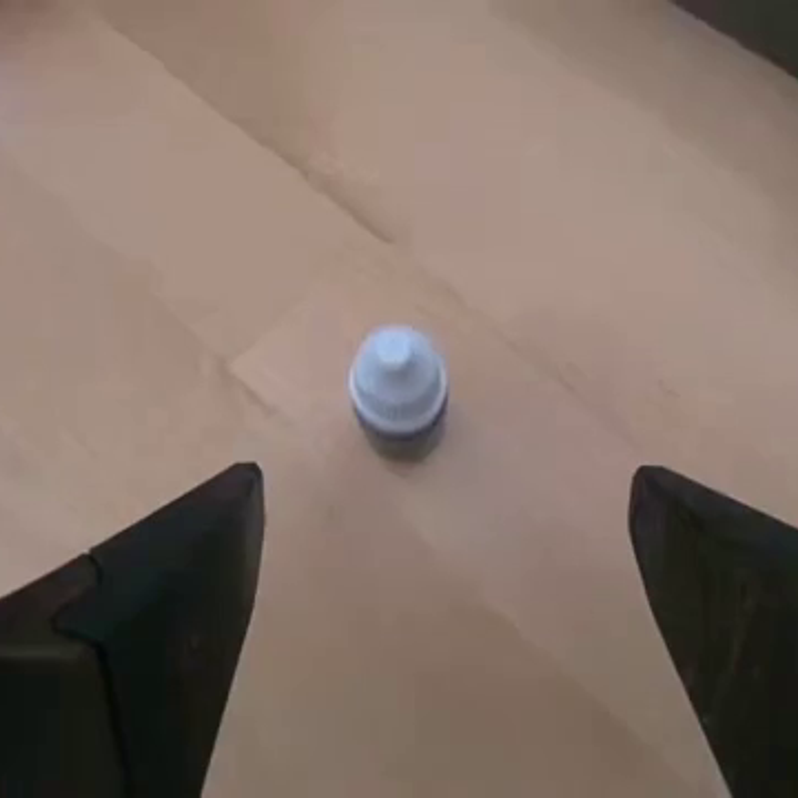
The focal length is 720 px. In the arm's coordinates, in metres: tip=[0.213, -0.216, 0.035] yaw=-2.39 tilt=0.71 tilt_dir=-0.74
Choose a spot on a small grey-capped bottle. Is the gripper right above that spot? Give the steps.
Small grey-capped bottle: pixel (395, 373)
Where the gripper would land: (442, 562)
Offset right in the image ≈ -0.009 m
Offset up in the image ≈ 0.027 m
Image right, in the arm's axes = (cos(yaw), sin(yaw)) = (cos(-2.39), sin(-2.39)) = (-0.731, -0.683)
Image up, in the arm's axes = (-sin(yaw), cos(yaw)) = (0.683, -0.731)
Move = offset right · image right + offset up · image up = -0.009 · (-0.731, -0.683) + 0.027 · (0.683, -0.731) = (0.025, -0.014) m
New position = tip + move = (0.213, -0.216) + (0.025, -0.014) = (0.238, -0.230) m
Distance to move = √(0.025² + (-0.014)²) = 0.029 m
Lined up (within 0.02 m)? 0.029 ≥ 0.02, so no
